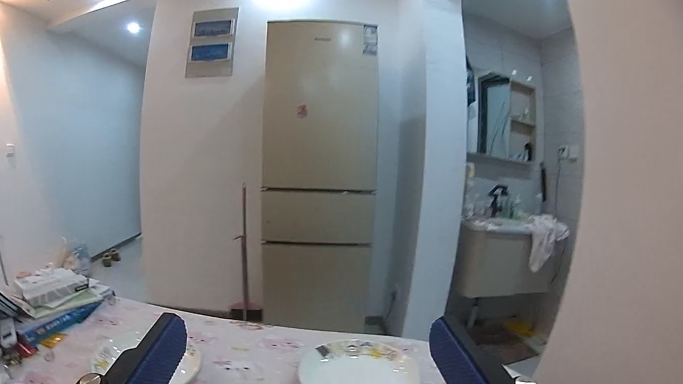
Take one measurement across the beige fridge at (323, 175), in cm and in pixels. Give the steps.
Real size: about 50.8 cm
Endpoints: (262, 174), (375, 177)
Apparent size = sqrt((375 - 262)^2 + (177 - 174)^2) = 113 px
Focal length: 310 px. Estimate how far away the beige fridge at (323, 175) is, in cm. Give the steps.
Depth = focal length * real size / apparent size = 310 * 50.8 / 113 = 139.4 cm
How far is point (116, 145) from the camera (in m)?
3.131
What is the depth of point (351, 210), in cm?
138.6
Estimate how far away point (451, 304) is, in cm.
200.6
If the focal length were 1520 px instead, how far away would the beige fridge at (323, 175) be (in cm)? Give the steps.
Depth = focal length * real size / apparent size = 1520 * 50.8 / 113 = 683.3 cm
